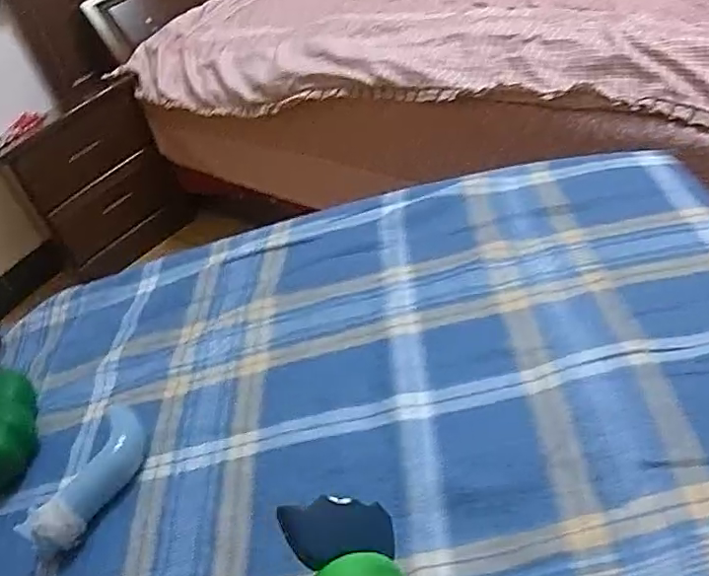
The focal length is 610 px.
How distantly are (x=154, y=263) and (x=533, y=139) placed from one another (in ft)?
1.816

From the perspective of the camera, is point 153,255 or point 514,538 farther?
point 153,255

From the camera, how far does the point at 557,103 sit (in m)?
0.714

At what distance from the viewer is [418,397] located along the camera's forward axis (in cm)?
21.5

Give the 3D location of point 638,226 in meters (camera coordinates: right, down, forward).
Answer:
(0.132, -0.036, 0.266)

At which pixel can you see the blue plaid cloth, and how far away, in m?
[559, 366], 0.208 m

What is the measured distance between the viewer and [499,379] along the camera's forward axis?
0.212 m

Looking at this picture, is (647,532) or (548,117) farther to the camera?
(548,117)

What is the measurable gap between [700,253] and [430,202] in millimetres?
143

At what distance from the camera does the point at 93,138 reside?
1.561 m

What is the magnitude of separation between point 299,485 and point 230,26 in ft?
5.252

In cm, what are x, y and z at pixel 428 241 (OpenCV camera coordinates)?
(3.6, -2.4, 29.9)

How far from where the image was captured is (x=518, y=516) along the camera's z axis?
0.164 m

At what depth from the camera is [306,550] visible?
0.112 metres

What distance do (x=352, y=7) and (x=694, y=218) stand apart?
4.546 feet

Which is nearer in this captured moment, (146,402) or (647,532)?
(647,532)

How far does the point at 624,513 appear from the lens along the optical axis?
0.154 metres

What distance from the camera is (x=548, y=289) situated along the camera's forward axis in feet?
0.803
